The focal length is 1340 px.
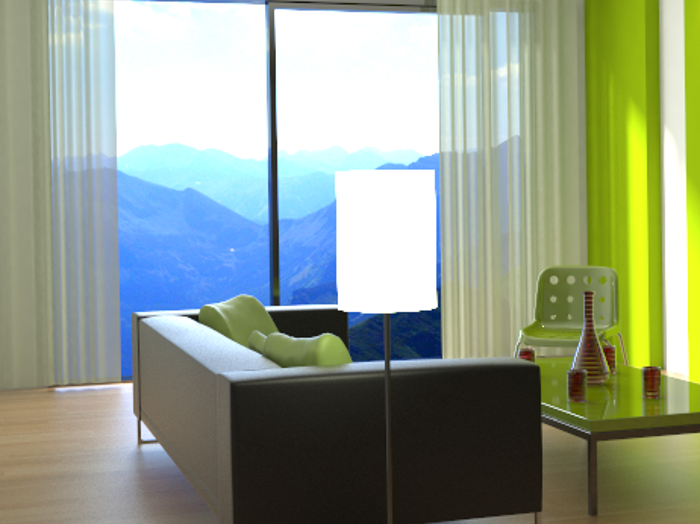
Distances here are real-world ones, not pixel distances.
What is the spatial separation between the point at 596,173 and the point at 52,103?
366 centimetres

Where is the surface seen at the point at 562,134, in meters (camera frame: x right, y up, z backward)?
(1.47, 0.88, -9.17)

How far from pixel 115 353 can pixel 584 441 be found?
3.34m

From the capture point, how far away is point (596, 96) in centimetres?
919

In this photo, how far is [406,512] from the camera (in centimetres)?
420

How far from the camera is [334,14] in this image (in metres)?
15.0

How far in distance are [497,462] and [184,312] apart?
8.13 feet

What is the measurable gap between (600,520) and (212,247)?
34.5 feet

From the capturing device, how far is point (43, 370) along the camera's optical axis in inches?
328

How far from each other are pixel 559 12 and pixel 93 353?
3.84 m

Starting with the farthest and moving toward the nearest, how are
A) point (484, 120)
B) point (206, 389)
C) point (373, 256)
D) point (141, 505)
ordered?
point (484, 120) → point (141, 505) → point (206, 389) → point (373, 256)

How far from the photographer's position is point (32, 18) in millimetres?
8237

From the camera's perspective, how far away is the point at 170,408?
17.5 ft

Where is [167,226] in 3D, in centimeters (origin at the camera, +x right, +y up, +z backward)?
(-198, 39, -1482)

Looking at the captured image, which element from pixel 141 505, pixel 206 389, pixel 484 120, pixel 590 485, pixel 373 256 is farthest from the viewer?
pixel 484 120

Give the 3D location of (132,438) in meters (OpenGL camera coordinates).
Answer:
(-1.05, -0.85, -6.64)

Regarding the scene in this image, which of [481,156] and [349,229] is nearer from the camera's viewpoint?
[349,229]

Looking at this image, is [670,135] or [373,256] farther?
[670,135]

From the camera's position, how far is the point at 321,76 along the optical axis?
49.3 feet

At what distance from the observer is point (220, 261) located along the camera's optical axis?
1499 centimetres

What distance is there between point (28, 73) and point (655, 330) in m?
4.23

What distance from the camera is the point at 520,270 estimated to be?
912 cm

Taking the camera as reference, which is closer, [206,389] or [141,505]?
[206,389]
